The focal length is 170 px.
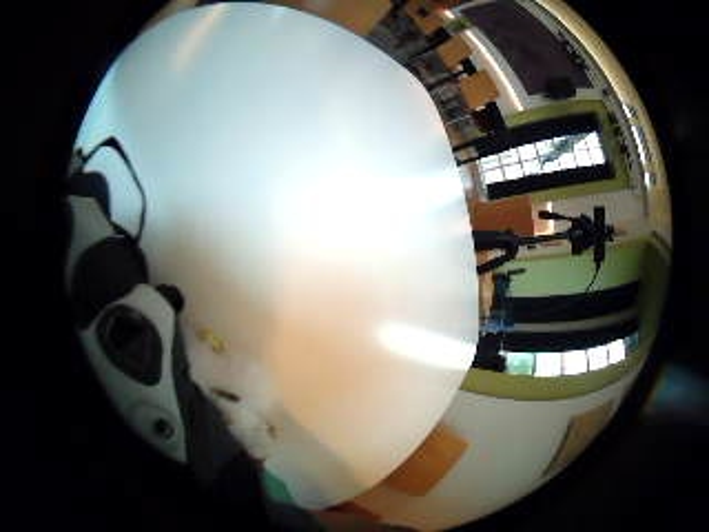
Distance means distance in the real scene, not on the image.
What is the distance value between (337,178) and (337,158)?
1.5cm

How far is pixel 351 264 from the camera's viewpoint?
0.10 metres

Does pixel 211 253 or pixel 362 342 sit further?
pixel 362 342

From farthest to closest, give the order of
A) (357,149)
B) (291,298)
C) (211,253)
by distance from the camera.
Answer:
1. (357,149)
2. (291,298)
3. (211,253)

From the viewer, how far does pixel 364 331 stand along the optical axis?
0.10 meters

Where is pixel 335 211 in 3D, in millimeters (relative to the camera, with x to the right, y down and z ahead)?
(-14, -25, 92)

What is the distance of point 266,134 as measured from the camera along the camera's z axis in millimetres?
70

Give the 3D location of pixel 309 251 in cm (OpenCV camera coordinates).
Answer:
(-2.6, -0.2, 8.2)

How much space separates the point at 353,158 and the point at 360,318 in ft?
0.34

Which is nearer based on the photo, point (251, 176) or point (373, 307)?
point (251, 176)

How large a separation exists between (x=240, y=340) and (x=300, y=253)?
1.99 inches

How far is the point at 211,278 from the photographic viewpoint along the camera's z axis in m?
0.06

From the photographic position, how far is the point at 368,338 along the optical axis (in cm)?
10.0

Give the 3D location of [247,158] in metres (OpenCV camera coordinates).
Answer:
(-0.055, -0.048, 0.064)

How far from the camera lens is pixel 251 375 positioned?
0.06m

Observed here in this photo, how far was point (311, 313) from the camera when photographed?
0.08 m

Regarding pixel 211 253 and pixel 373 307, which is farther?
pixel 373 307

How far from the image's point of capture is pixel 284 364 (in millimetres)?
71

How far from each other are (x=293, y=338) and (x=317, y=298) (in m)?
0.02

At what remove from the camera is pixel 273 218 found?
7.3 centimetres

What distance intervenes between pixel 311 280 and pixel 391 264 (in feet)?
0.18

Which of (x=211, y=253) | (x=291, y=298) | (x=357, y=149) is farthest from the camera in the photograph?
(x=357, y=149)

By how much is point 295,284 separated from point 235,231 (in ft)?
0.12
